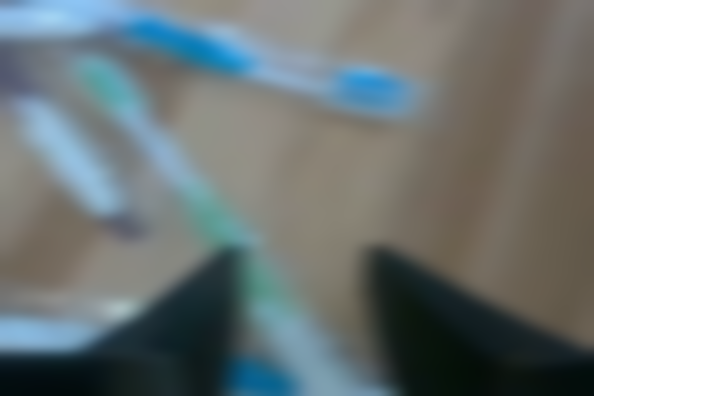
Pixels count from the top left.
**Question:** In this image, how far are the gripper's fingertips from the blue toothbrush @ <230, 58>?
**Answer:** 10.4 centimeters.

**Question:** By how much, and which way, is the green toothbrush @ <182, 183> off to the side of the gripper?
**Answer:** Left by 4.4 centimeters.

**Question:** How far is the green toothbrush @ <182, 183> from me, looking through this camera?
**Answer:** 16.6 centimeters.

